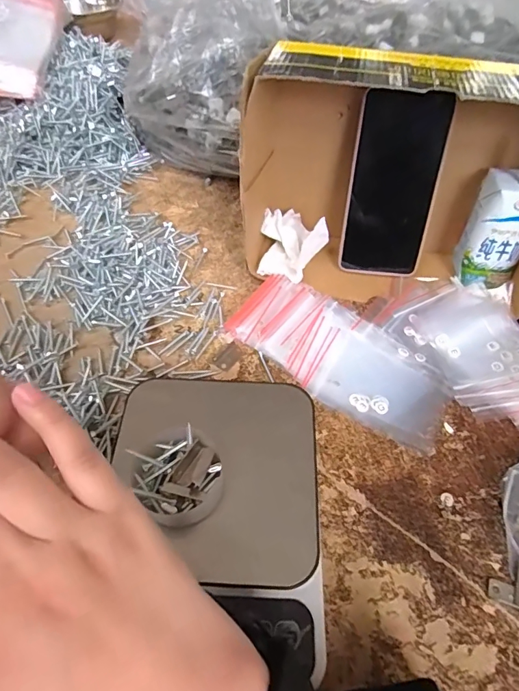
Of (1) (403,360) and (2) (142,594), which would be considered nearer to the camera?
(2) (142,594)

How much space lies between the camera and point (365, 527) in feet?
1.02

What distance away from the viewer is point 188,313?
1.385ft

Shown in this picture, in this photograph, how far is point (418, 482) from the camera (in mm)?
331

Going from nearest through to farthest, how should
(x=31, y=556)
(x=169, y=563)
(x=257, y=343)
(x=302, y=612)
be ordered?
(x=31, y=556), (x=169, y=563), (x=302, y=612), (x=257, y=343)

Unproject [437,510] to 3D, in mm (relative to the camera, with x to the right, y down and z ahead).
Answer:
(129, 119, 320)

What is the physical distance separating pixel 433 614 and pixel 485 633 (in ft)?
0.10

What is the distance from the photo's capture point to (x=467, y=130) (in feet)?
1.26

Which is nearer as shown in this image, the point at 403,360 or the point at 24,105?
the point at 403,360

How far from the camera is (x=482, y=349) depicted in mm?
396

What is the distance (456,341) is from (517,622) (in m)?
0.22

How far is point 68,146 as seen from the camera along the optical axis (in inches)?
21.21

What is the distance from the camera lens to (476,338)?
1.317 feet

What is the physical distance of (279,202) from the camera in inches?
18.08

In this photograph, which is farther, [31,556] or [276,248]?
[276,248]

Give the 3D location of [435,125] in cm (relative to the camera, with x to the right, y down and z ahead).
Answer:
(15.1, -18.9, 37.9)

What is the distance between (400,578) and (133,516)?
0.21 metres

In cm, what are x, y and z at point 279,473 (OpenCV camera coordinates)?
(1.4, 9.0, 31.1)

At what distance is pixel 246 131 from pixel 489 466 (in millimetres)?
321

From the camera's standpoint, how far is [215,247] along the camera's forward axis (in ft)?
1.58

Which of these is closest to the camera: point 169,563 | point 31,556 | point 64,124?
point 31,556

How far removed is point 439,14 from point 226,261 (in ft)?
1.27

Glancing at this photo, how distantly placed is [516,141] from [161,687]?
1.510 feet
